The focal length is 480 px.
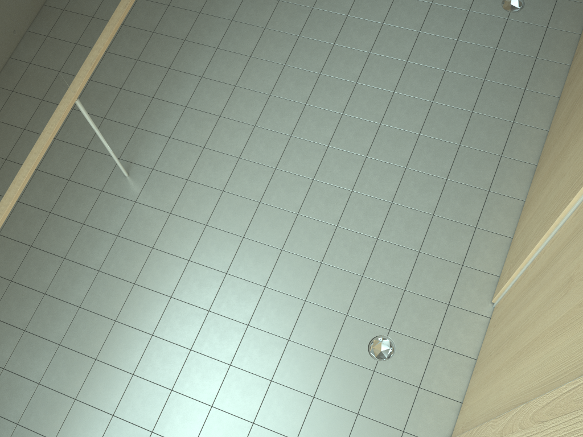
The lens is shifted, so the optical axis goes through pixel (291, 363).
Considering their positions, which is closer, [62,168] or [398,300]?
[398,300]

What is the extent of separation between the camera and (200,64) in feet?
13.8

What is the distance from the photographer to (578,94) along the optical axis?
10.0ft

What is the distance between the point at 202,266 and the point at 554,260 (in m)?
2.41

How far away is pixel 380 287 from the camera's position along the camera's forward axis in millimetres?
3518

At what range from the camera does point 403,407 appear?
3277mm

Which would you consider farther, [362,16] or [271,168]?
[362,16]

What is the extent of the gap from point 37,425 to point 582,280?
346 cm

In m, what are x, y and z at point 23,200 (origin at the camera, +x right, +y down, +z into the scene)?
(-2.23, -1.36, 4.03)

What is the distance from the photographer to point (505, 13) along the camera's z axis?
4.03m

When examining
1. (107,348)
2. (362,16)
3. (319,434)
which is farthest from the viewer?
(362,16)

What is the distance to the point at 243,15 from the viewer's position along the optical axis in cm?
431

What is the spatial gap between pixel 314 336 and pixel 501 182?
1843 millimetres

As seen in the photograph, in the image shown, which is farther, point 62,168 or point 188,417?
point 62,168

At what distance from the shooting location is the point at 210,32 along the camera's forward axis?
4.29 meters

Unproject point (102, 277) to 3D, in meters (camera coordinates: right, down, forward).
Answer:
(-1.47, -0.66, 3.76)

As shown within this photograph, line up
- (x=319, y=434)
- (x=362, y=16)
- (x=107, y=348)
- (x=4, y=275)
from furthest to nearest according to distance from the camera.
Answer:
(x=362, y=16) > (x=4, y=275) > (x=107, y=348) > (x=319, y=434)

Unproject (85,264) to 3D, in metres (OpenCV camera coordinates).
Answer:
(-1.62, -0.78, 3.81)

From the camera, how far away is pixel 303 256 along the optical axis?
3.64 m

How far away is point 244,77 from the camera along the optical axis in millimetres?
4129

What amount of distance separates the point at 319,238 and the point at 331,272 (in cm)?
30

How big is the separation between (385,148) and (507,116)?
0.98m

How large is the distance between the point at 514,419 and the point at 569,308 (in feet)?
1.50
